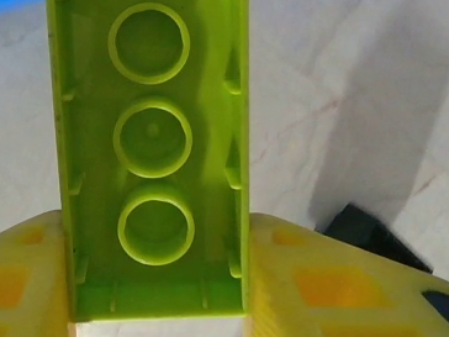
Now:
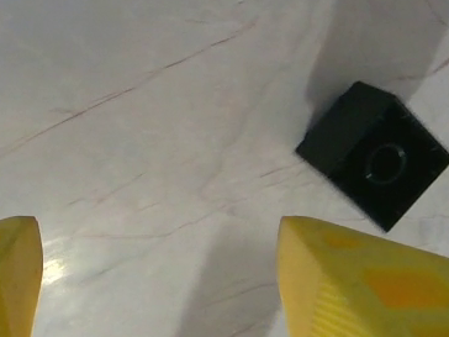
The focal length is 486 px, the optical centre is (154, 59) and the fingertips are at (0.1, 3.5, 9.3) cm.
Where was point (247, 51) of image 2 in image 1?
[258, 178]
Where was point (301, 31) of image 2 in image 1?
[301, 161]
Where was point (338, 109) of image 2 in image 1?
[335, 226]
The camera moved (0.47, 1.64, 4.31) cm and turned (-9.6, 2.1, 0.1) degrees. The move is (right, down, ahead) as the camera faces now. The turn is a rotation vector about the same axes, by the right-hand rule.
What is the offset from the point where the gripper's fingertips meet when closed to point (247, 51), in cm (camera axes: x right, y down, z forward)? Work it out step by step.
Match in image 1: (258, 178)
Lens distortion: small
With the camera's turn undone = (258, 178) rotated by (9.6, -2.1, -0.1) degrees = (237, 94)
Parallax in y = 94 − 51 = 43 px
Pixels from centre = 94 − 59 = 35 px
Depth = (focal length × move down − pixels from centre × move ahead) ÷ parallax = (486 × 1.64 − 35 × 4.31) ÷ 43 = (797.04 − 150.85) ÷ 43 = 646.19 ÷ 43 = 15.0 cm
Right of the camera = (x − centre x) × depth ÷ focal length = (247 − 154) × 15.0 ÷ 486 = 2.9 cm
Down from the camera = (y − centre y) × depth ÷ focal length = (51 − 59) × 15.0 ÷ 486 = -0.2 cm
Offset = (right, down, depth) − fingertips = (2.9, -0.2, 15.0) − (0.1, 3.5, 9.3) = (2.8, -3.7, 5.7) cm
Between the fingers? no
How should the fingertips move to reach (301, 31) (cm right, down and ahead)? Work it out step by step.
Match in image 1: (301, 161)
Lens distortion: small
With the camera's turn undone = (301, 161) rotated by (9.6, -2.1, -0.1) degrees = (279, 77)
Parallax in y = 77 − 31 = 46 px
Pixels from centre = 77 − 59 = 18 px
Depth = (focal length × move down − pixels from centre × move ahead) ÷ parallax = (486 × 1.64 − 18 × 4.31) ÷ 46 = (797.04 − 77.58) ÷ 46 = 719.46 ÷ 46 = 15.6 cm
Right of the camera = (x − centre x) × depth ÷ focal length = (301 − 154) × 15.6 ÷ 486 = 4.7 cm
Down from the camera = (y − centre y) × depth ÷ focal length = (31 − 59) × 15.6 ÷ 486 = -0.9 cm
Offset = (right, down, depth) − fingertips = (4.7, -0.9, 15.6) − (0.1, 3.5, 9.3) = (4.6, -4.4, 6.3) cm
Between the fingers? no
